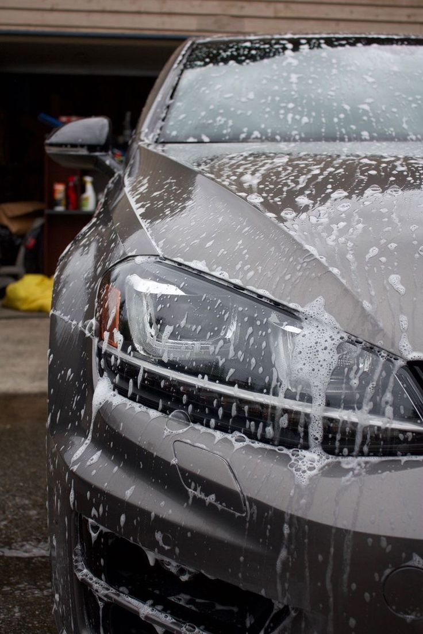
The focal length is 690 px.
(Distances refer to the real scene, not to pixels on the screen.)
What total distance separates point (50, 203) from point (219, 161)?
5.47 meters

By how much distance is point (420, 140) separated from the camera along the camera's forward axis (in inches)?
75.4

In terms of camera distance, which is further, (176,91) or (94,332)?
(176,91)

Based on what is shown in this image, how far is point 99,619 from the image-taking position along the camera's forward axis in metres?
1.16

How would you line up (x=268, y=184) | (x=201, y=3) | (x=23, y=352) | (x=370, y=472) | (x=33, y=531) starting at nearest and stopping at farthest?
(x=370, y=472), (x=268, y=184), (x=33, y=531), (x=23, y=352), (x=201, y=3)

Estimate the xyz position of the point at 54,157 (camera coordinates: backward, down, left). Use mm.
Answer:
(-2305, -537, 527)

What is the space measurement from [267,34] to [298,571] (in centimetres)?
215

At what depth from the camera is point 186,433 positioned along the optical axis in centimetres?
102

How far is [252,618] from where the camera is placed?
102 cm

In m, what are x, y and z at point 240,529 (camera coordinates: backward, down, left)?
(-0.95, 0.29, -0.04)

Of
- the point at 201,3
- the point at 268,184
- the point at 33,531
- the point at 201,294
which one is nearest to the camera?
the point at 201,294

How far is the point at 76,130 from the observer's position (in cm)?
226

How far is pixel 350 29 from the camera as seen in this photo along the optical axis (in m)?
6.57

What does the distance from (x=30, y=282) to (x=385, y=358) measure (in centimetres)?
543

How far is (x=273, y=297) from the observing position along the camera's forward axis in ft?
3.45

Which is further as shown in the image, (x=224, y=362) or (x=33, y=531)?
(x=33, y=531)

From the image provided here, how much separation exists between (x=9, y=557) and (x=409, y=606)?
1.46 metres

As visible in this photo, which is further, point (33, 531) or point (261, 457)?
point (33, 531)

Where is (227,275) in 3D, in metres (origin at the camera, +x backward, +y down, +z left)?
(-1.11, -0.07, -0.03)

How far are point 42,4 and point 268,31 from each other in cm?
211

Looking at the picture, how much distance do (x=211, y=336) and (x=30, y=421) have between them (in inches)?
93.4

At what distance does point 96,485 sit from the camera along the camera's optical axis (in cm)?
109

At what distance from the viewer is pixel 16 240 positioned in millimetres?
7195
